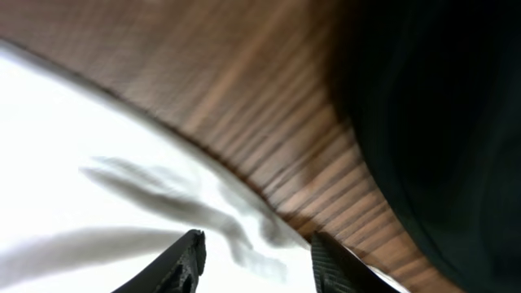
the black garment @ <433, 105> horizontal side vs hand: right
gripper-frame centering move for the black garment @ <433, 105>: right by 0.054 m, then up by 0.049 m
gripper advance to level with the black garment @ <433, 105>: 0.007 m
